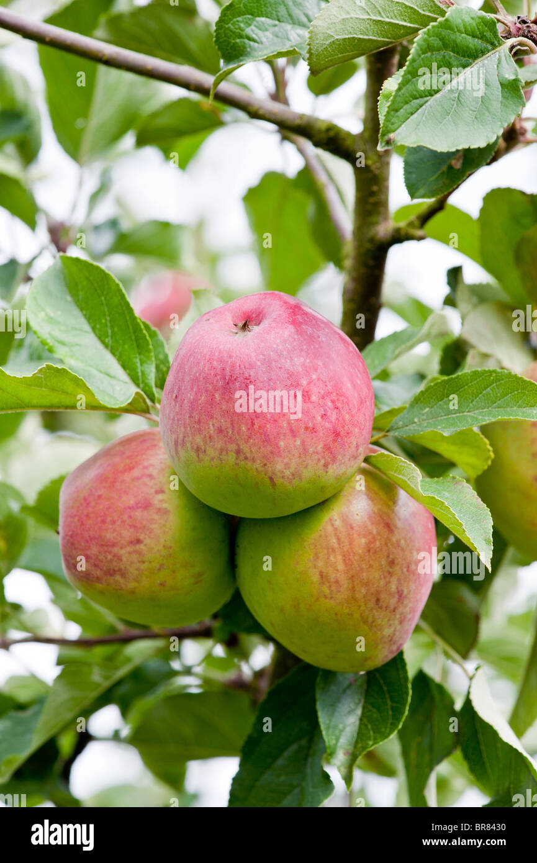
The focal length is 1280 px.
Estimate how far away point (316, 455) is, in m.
0.413
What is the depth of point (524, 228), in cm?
55.6
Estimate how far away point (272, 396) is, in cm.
41.1
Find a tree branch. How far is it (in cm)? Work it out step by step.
Location: (369, 212)
Opposite edges: (359, 347), (380, 52)
Span in the image = √((380 - 359)² + (347 - 52)²) = 296 px
True span ≈ 11.9 cm
Depth = focal length × true span / span in the image = 1280 × 11.9 / 296 = 51.5 cm
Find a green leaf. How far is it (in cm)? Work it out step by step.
Location: (93, 329)
Opposite edges: (48, 268), (152, 400)
Span in the image = √((152 - 48)² + (400 - 268)²) = 168 px
True span ≈ 6.4 cm
Depth = focal length × true span / span in the image = 1280 × 6.4 / 168 = 48.8 cm
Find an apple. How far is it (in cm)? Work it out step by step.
Location: (266, 407)
Opposite edges: (254, 516), (280, 293)
Span in the image = √((280 - 254)² + (516 - 293)²) = 225 px
True span ≈ 7.3 cm
Depth = focal length × true span / span in the image = 1280 × 7.3 / 225 = 41.5 cm
